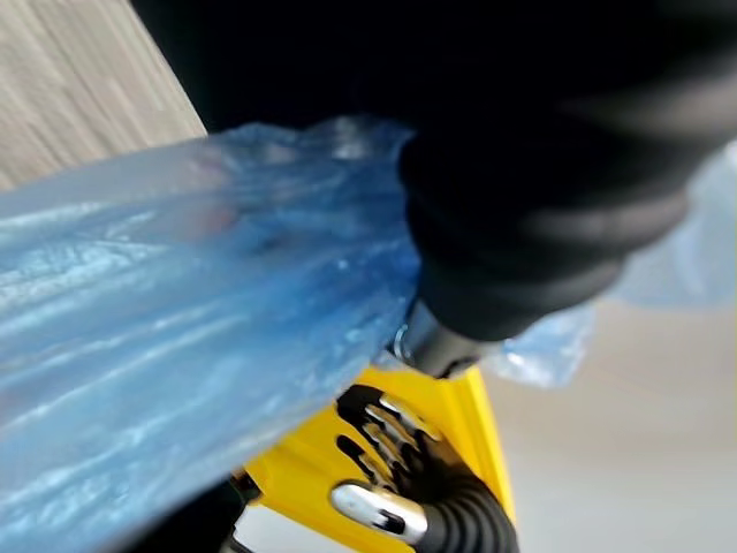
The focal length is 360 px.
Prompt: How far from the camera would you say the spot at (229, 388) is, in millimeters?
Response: 97 millimeters

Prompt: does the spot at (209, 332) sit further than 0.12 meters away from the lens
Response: Nope

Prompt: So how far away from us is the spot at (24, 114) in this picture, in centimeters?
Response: 61.1 centimeters

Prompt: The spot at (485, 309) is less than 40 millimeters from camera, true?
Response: Nope

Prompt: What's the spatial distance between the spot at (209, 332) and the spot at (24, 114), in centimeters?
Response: 83.1 centimeters

